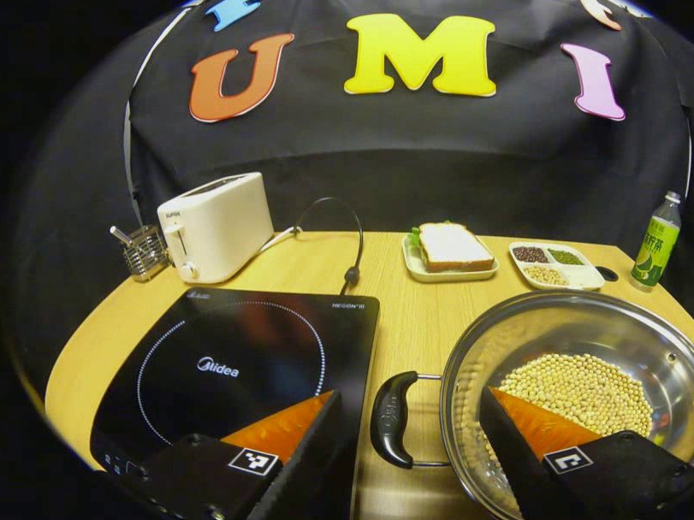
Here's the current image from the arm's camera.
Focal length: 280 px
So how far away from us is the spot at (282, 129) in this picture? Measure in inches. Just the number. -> 22
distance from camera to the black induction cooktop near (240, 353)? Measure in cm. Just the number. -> 22
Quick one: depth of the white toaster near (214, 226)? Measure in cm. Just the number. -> 39
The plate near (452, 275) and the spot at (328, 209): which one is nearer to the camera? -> plate near (452, 275)
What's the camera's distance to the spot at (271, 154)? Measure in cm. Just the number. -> 60
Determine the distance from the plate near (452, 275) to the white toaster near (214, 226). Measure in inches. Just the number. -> 14
